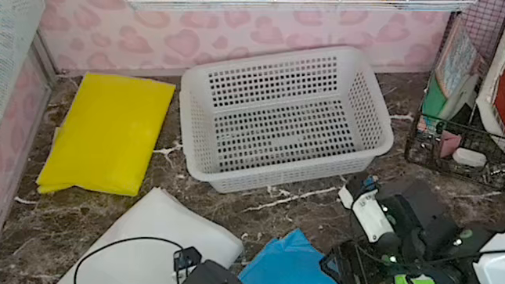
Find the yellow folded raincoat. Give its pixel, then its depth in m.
(107, 141), 1.118 m
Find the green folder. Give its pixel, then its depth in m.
(436, 102), 1.120 m
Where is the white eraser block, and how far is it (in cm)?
(463, 156), 104.3 cm
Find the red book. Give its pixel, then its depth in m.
(503, 101), 1.082 m
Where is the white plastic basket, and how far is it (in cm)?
(262, 120), 114.7 cm
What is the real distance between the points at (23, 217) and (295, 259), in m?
0.483
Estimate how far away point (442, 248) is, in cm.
67.9
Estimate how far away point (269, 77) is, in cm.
113.5
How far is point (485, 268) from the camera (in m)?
0.616
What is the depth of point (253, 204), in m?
1.030
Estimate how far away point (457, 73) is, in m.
1.150
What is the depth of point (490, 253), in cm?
62.0
